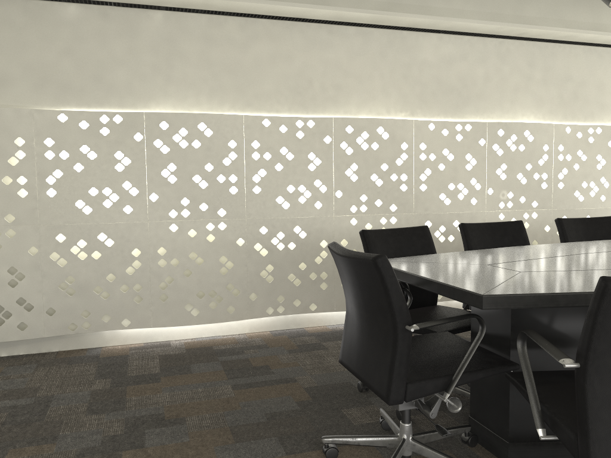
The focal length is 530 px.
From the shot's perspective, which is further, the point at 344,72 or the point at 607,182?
the point at 607,182

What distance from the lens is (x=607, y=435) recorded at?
116 centimetres

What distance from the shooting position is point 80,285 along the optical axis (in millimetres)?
3100

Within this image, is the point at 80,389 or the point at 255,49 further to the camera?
the point at 255,49

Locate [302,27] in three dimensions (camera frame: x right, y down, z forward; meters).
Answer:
(-0.02, -1.32, 3.45)

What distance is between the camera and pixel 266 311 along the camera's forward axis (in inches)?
138

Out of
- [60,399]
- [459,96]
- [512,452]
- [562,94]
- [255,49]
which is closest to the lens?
[512,452]

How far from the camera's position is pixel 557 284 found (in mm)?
1555

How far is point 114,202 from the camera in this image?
311cm

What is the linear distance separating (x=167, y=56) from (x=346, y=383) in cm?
217

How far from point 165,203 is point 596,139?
10.9ft

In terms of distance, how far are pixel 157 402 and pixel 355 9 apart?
8.20ft

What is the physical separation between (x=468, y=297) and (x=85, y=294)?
7.89 ft

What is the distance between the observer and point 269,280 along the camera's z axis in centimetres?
350

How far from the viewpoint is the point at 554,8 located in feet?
13.2

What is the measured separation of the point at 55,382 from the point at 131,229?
3.11 feet

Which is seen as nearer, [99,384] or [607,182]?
[99,384]

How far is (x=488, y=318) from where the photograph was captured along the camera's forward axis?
187cm

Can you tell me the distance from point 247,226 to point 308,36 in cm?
131

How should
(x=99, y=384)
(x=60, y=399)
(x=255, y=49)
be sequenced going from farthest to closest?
(x=255, y=49)
(x=99, y=384)
(x=60, y=399)

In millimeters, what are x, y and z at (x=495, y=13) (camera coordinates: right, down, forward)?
(1389, -1577, 3868)

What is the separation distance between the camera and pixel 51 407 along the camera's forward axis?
2329 mm

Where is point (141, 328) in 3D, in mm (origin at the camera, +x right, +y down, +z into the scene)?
(-1002, 606, 3226)
